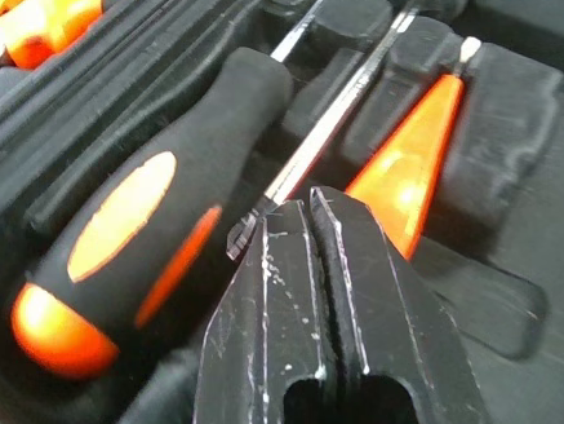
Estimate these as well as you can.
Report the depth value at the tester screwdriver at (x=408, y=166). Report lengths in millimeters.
115 millimeters

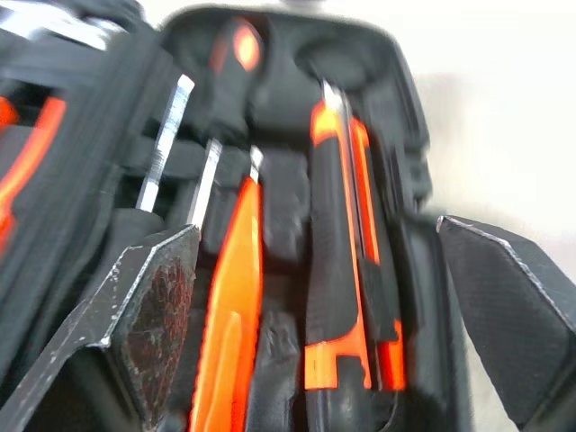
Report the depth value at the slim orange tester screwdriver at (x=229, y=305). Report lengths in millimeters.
125 millimeters

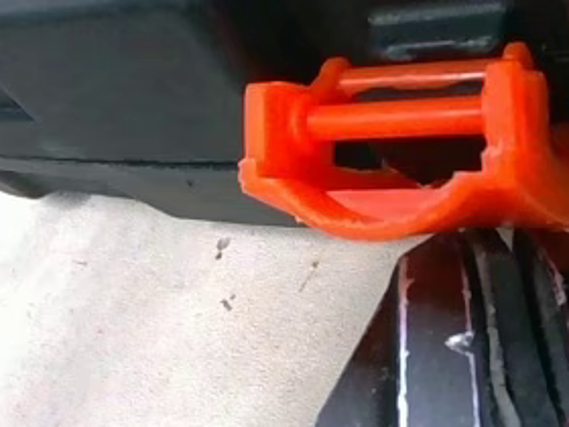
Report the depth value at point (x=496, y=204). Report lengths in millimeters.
72 millimeters

